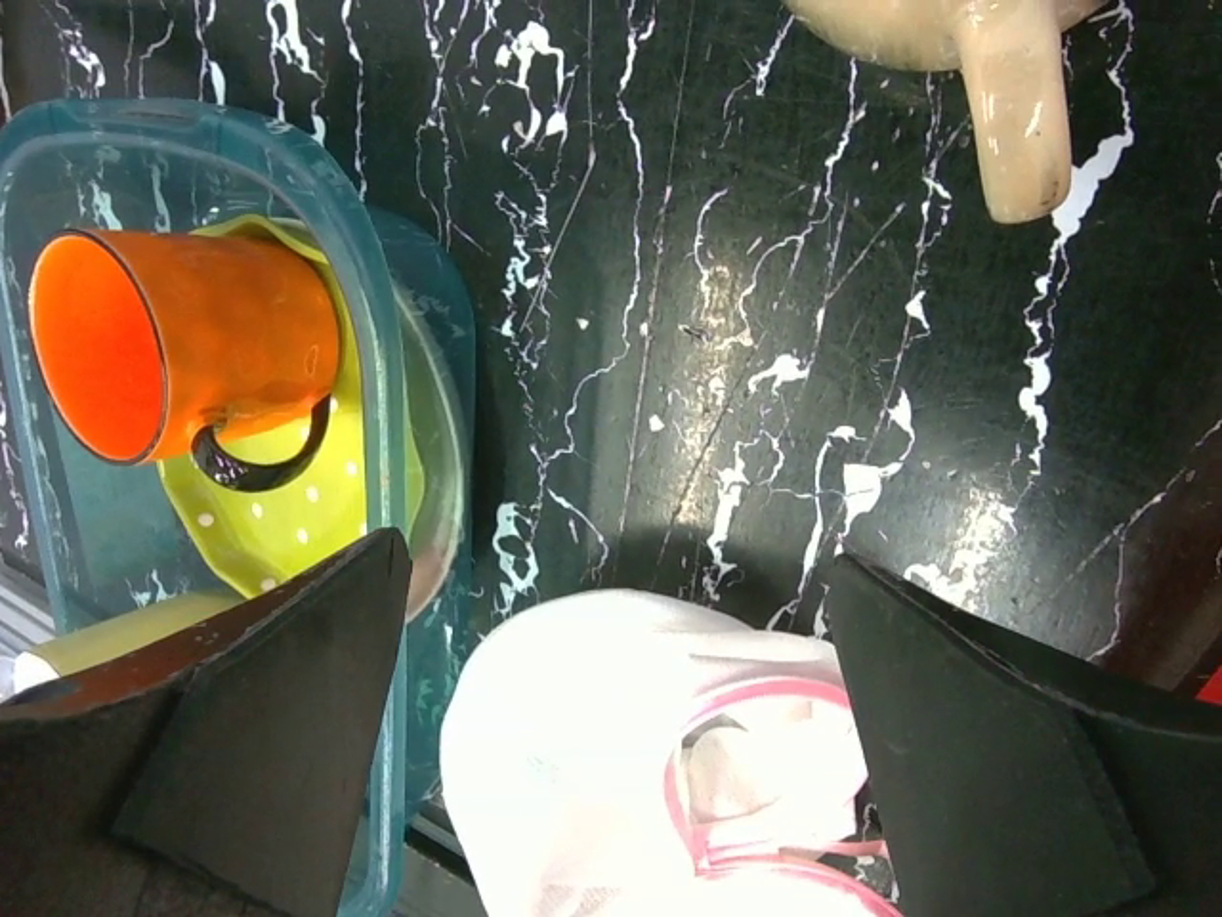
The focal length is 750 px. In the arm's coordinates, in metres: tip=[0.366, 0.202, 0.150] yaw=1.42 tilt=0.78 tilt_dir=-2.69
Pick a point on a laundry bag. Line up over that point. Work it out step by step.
Laundry bag: at (652, 755)
Spot straight below the gripper: (804, 435)
Gap right in the picture: about -0.028 m
Gap up in the picture: about -0.101 m
Picture right, in the arm's axes = (cos(yaw), sin(yaw)) = (cos(1.42), sin(1.42)) = (0.150, 0.989)
Picture up, in the arm's axes = (-sin(yaw), cos(yaw)) = (-0.989, 0.150)
Move = gap right * picture right + gap up * picture up = -0.028 * (0.150, 0.989) + (-0.101) * (-0.989, 0.150) = (0.096, -0.043) m
Goal = tip + move = (0.366, 0.202) + (0.096, -0.043) = (0.462, 0.159) m
Length of the move = sqrt(0.096^2 + (-0.043)^2) = 0.105 m
Lined up already (within 0.02 m)? 0.105 >= 0.02, so no
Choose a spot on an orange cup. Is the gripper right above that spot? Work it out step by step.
Orange cup: at (172, 339)
Spot straight below the gripper: (804, 435)
Gap right in the picture: about -0.194 m
Gap up in the picture: about 0.036 m
Picture right, in the arm's axes = (cos(yaw), sin(yaw)) = (cos(1.42), sin(1.42)) = (0.150, 0.989)
Picture up, in the arm's axes = (-sin(yaw), cos(yaw)) = (-0.989, 0.150)
Move = gap right * picture right + gap up * picture up = -0.194 * (0.150, 0.989) + 0.036 * (-0.989, 0.150) = (-0.065, -0.186) m
Goal = tip + move = (0.366, 0.202) + (-0.065, -0.186) = (0.301, 0.016) m
Length of the move = sqrt((-0.065)^2 + (-0.186)^2) = 0.197 m
Lined up (within 0.02 m)? 0.197 >= 0.02, so no
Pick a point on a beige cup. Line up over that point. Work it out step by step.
Beige cup: at (1003, 42)
Spot straight below the gripper: (804, 435)
Gap right in the picture: about 0.058 m
Gap up in the picture: about 0.099 m
Picture right, in the arm's axes = (cos(yaw), sin(yaw)) = (cos(1.42), sin(1.42)) = (0.150, 0.989)
Picture up, in the arm's axes = (-sin(yaw), cos(yaw)) = (-0.989, 0.150)
Move = gap right * picture right + gap up * picture up = 0.058 * (0.150, 0.989) + 0.099 * (-0.989, 0.150) = (-0.089, 0.072) m
Goal = tip + move = (0.366, 0.202) + (-0.089, 0.072) = (0.277, 0.274) m
Length of the move = sqrt((-0.089)^2 + 0.072^2) = 0.114 m
Lined up already (within 0.02 m)? 0.114 >= 0.02, so no
